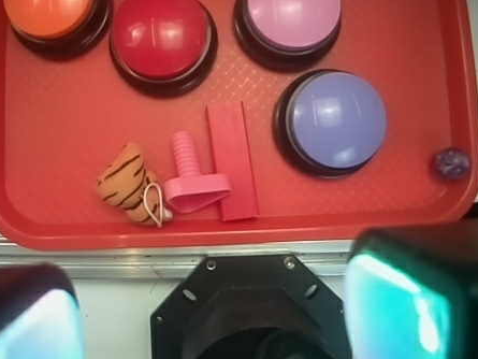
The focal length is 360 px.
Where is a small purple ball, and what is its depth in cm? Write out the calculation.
Position in the image: (448, 163)
Edge pixels: (432, 164), (469, 164)
Size in the image = 469 - 432 = 37 px
True size ≈ 2.8 cm
Distance = focal length * true size / size in the image = 360 * 2.8 / 37 = 27.2 cm
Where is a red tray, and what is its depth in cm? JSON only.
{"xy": [426, 25], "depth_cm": 29.3}
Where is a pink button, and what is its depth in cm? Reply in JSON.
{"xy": [290, 6], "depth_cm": 25.3}
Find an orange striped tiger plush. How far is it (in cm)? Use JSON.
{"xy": [128, 183], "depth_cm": 24.2}
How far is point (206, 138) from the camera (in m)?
0.28
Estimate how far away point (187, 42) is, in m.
0.25
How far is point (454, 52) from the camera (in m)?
0.28
